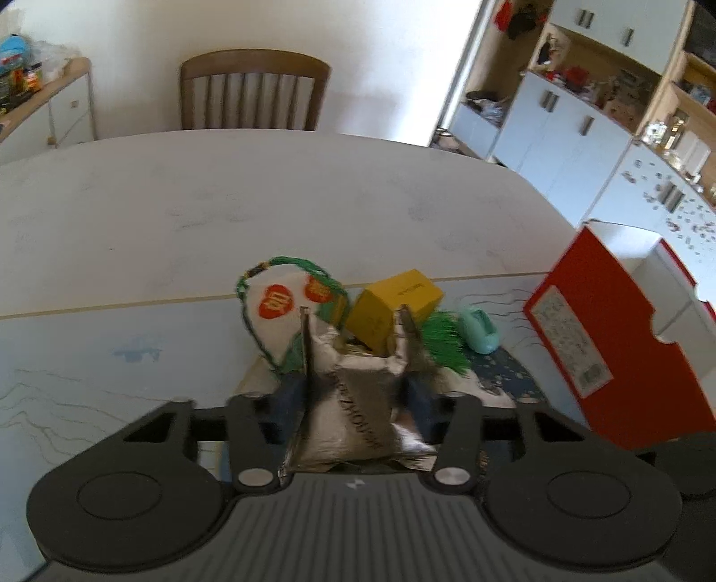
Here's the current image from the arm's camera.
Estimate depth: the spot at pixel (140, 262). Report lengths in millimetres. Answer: It's about 223 mm away.
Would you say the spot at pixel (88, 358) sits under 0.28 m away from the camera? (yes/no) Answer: Yes
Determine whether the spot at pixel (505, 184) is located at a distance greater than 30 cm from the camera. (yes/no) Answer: Yes
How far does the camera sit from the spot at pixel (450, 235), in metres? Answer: The spot at pixel (450, 235) sits about 0.341 m away.
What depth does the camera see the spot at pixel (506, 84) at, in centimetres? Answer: 230.1 cm.
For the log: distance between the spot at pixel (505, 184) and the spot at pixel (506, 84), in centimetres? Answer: My estimate is 271.6 cm.
